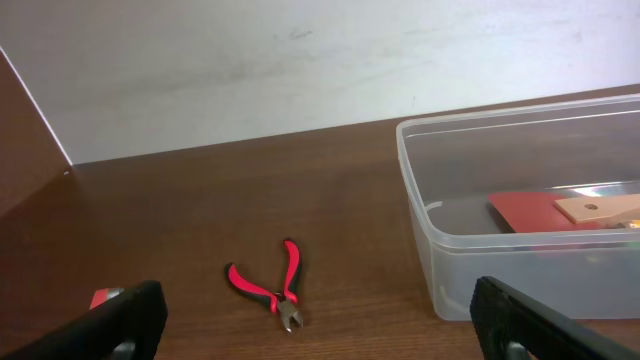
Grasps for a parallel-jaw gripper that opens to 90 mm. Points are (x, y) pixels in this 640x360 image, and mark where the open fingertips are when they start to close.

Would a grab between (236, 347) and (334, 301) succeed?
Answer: No

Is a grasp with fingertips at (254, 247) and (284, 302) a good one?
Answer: No

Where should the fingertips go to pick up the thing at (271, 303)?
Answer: [[220, 285], [308, 281]]

